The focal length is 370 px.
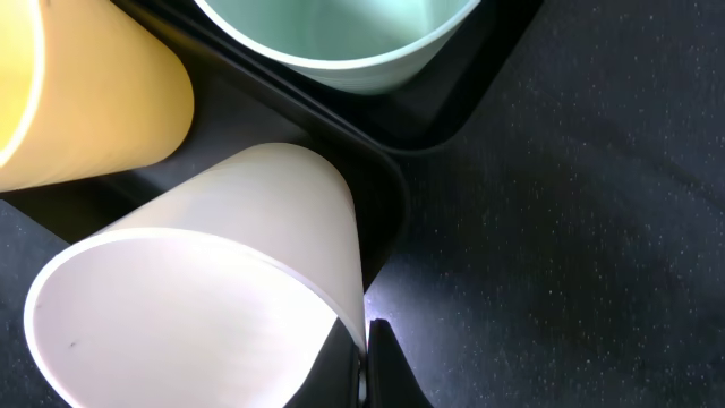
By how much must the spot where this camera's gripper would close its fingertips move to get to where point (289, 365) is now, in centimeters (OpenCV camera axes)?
(-2.3, 1.5, 1.8)

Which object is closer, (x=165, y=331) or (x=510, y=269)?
(x=165, y=331)

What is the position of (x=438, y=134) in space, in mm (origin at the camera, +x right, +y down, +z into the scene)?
(33, -31, 155)

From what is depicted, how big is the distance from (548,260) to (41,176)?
179 millimetres

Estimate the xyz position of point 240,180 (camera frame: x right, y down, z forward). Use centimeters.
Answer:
(-3.1, -0.7, 9.7)

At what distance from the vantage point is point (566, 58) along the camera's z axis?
0.481 feet

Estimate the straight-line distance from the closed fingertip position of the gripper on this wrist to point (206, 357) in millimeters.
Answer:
50

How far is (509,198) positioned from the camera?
0.15 meters

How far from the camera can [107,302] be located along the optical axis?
95 millimetres

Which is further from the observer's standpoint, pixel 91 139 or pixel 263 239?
pixel 91 139

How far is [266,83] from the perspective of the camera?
155 mm

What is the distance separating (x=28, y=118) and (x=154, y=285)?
53mm

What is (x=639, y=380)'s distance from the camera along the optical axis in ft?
0.52

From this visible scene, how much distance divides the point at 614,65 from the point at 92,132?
18.2 cm

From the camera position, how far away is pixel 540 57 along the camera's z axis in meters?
0.15

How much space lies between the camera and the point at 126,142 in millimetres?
121

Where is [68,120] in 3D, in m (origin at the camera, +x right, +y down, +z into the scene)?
(-0.072, -0.021, 0.090)

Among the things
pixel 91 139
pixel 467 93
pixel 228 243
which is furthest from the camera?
pixel 467 93

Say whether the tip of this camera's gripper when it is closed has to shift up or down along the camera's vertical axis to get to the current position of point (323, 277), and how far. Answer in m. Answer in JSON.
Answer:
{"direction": "up", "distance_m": 0.020}

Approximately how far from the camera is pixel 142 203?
16.9 cm

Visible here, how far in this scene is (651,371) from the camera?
15.8cm

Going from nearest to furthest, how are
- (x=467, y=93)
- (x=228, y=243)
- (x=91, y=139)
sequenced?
(x=228, y=243) → (x=91, y=139) → (x=467, y=93)

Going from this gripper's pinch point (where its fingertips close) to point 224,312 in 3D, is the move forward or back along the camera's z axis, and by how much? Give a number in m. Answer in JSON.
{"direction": "forward", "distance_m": 0.026}

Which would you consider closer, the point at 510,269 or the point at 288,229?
the point at 288,229

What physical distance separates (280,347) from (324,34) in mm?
123

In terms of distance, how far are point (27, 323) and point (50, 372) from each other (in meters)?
0.01

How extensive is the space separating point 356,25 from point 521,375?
16.7cm
